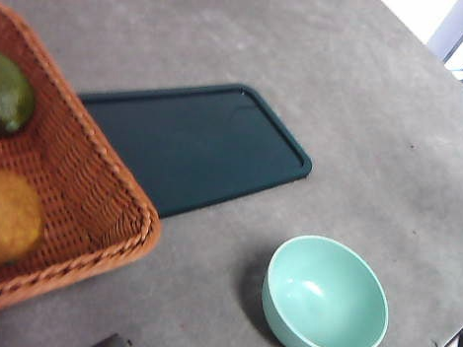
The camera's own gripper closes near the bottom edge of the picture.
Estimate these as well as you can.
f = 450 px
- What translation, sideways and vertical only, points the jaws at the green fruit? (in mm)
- Left 231 mm and up 53 mm.
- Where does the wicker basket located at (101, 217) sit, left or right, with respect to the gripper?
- Left.
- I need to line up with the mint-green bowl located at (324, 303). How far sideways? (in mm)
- Right 29 mm.
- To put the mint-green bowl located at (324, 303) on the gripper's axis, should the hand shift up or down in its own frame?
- Down.
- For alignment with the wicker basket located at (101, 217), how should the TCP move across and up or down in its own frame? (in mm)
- Left 156 mm and down 41 mm.
